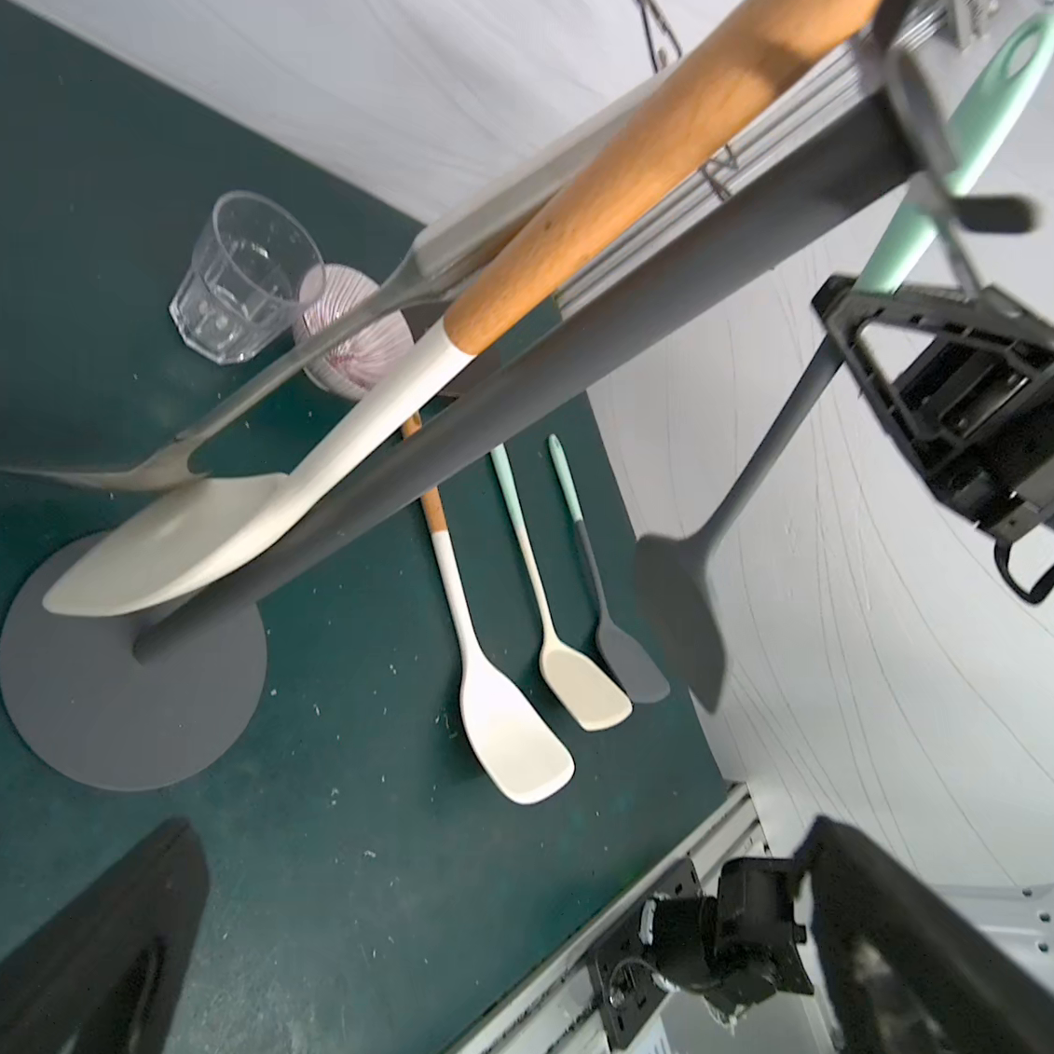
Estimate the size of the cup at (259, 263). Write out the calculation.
Physical span ~ 11.4 cm
Opposite edges: (206, 357), (289, 213)
Span in the image = sqrt((289 - 206)**2 + (357 - 213)**2) = 166 px
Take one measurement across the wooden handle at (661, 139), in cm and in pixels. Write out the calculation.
Physical span ~ 1.7 cm
Opposite edges: (637, 110), (691, 173)
Span in the image = sqrt((691 - 637)**2 + (173 - 110)**2) = 83 px
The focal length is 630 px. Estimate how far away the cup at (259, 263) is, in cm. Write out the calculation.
Distance from the camera = focal length * physical span / span in the image = 630 * 11.4 / 166 = 43.3 cm
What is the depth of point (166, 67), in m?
0.535
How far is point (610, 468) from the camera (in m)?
0.893
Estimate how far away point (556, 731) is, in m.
0.591
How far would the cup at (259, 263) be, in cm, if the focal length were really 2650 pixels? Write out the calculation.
Distance from the camera = focal length * physical span / span in the image = 2650 * 11.4 / 166 = 182.0 cm
